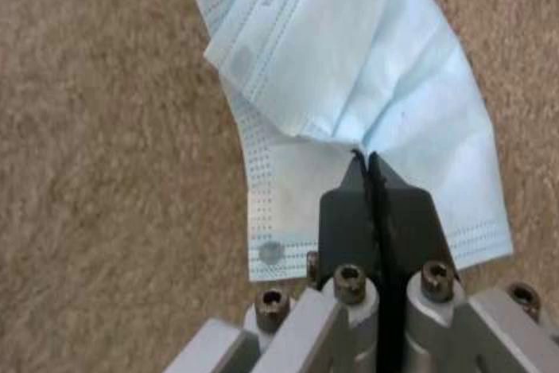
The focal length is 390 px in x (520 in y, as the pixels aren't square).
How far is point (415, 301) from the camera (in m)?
0.09
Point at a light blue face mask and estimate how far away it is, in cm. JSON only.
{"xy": [334, 49], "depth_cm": 15.2}
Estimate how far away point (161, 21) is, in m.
0.15
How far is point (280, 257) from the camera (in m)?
0.14
